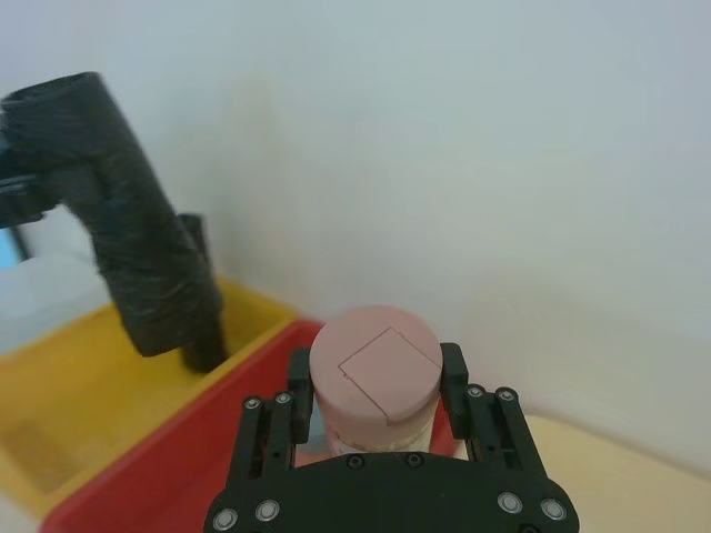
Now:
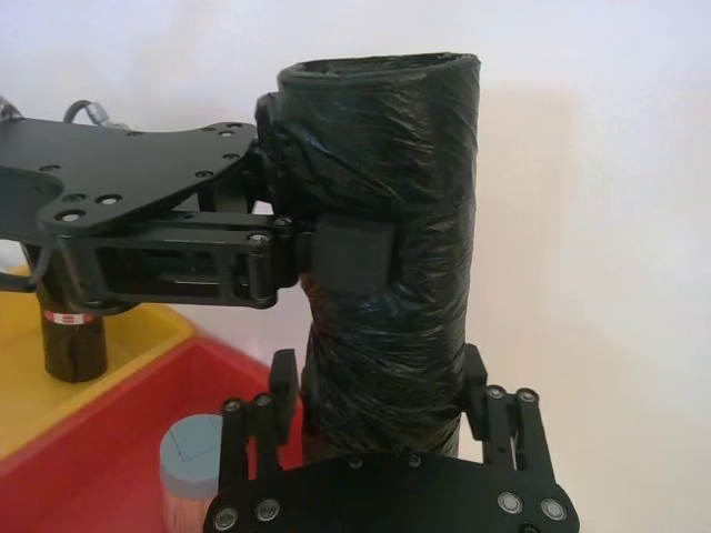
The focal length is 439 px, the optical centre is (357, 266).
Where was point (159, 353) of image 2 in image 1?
[269, 337]
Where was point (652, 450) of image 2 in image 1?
out of view
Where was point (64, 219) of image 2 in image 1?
moved
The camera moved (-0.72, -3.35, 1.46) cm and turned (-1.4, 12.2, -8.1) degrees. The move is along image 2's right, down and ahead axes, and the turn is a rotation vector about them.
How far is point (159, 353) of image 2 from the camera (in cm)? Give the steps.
In image 1: (269, 337)
Lens distortion: small
Without the rotation = (269, 337) rotated by (1.4, -12.2, 8.1) degrees = (157, 310)
Shift in y = 310 - 353 = -43 px
Pixels from centre = 310 - 266 = 44 px
Depth = (focal length · move down - pixels from centre · move ahead) / shift = (439 · (-3.35) - 44 · 1.46) / (-43) = (-1470.65 - 64.24) / (-43) = -1534.89 / (-43) = 35.7 cm
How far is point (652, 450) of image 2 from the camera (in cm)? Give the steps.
In image 1: out of view, so can't triangulate
Depth ≈ 24.0 cm
